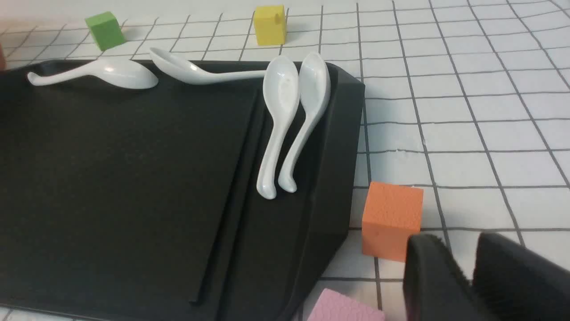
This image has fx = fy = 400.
I need to know which of the spot at 206,196 and the spot at 9,42 is farther from the camera. -> spot at 9,42
Tell me how far it is between the spot at 321,73 and the spot at 189,114. Use m. Digits only. -> 0.141
Depth reading at the spot at 321,73 in m? Digits only. -> 0.401
Please verify whether the lens is less than 0.3 m from the spot at 404,33. -> no
What is the depth value of the spot at 139,74 in m? Digits only. -> 0.450
From the camera, how far is the spot at 189,114 in m? Digits only. -> 0.419
What's the length of the vector from the spot at 283,257 to the spot at 9,42 in m? Digits only. -> 0.590
